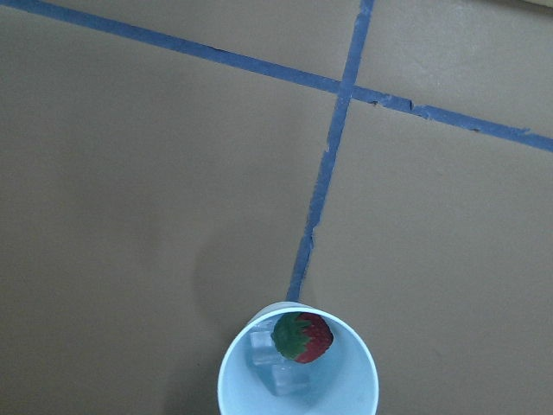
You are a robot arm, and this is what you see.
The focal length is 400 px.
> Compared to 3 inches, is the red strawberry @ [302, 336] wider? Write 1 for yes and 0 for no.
0
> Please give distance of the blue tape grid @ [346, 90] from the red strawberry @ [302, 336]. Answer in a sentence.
From the blue tape grid @ [346, 90] to the red strawberry @ [302, 336] it is 0.172 metres.
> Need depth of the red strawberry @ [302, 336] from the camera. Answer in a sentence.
Along the camera's viewing axis, the red strawberry @ [302, 336] is 0.255 metres out.
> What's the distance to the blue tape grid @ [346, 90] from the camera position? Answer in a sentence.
Measured from the camera, the blue tape grid @ [346, 90] is 0.287 metres away.
